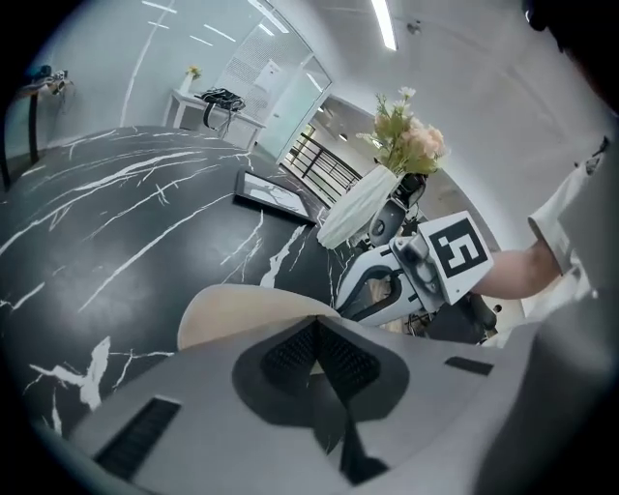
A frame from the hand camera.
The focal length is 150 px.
[request] Which object lies further away from the lens, point (370, 218) or point (293, 270)?
[reply] Point (370, 218) is more distant.
[request] please estimate depth for point (343, 226)
[reply] It's 29.8 cm away.
[request] depth from camera for point (413, 126)
[reply] Around 17.9 cm.
[request] Compared with point (427, 249), is point (210, 213) closer to the camera? (Y/N)
[reply] N
[request] Taking depth into account, what's the distance between point (343, 226) and point (293, 270)?
[reply] Approximately 14.2 cm.
[request] What is the distance between point (413, 126) and point (210, 213), measured point to point?
[reply] That's roughly 37.0 cm.
[request] Compute the depth of point (352, 274) in camera coordinates.
[reply] Its depth is about 18.4 cm.
